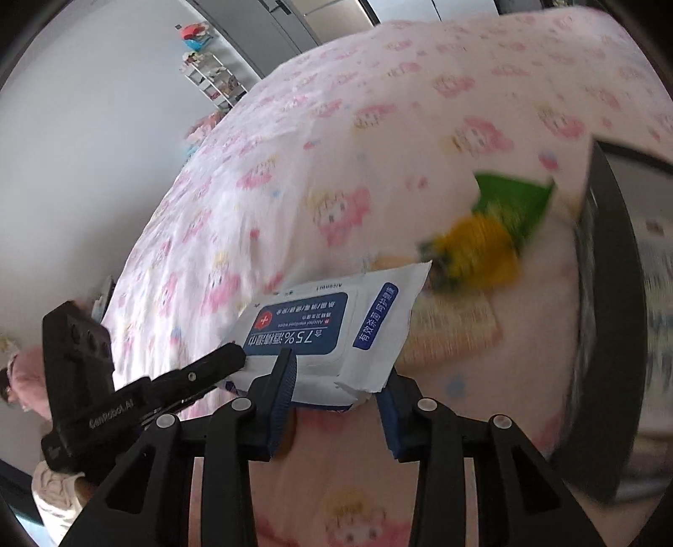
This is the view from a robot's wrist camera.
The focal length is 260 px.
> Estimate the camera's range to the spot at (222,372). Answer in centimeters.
13.4 cm.
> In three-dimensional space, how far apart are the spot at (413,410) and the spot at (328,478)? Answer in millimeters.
154 mm.
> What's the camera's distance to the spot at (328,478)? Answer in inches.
6.6 in.
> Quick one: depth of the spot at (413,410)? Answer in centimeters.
7.0 cm.
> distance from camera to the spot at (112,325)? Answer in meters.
0.566 m.
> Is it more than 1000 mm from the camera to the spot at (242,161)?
No.
